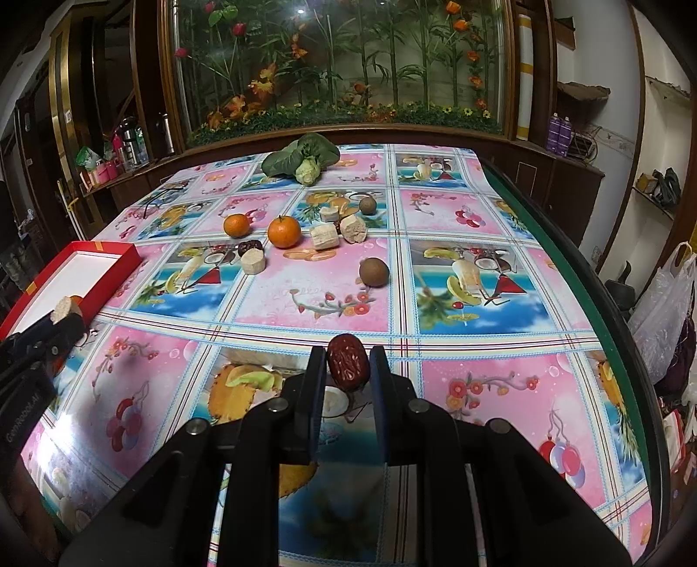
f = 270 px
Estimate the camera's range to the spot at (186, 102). Approximately 106.2cm.
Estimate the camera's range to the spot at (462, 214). Approximately 32.4cm.
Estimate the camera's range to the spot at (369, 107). Approximately 108.6cm.
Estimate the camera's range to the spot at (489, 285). Approximately 21.9cm.
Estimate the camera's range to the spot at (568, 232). Approximately 109.8cm.
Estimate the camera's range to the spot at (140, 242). Approximately 33.5cm.
